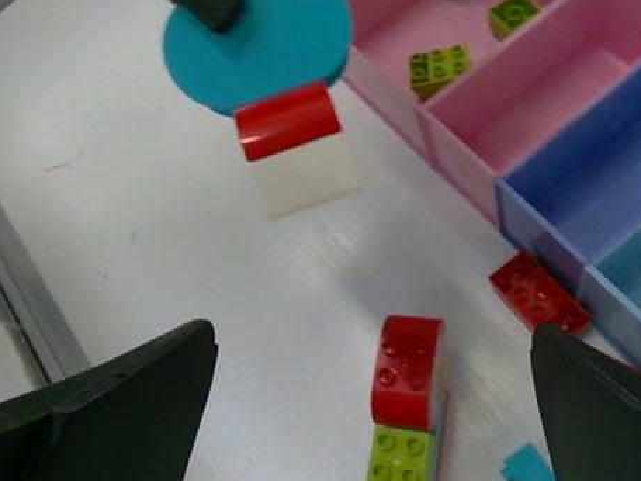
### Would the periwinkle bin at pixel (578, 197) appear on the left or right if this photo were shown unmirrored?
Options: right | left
right

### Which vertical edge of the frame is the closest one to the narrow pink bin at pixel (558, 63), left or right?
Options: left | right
right

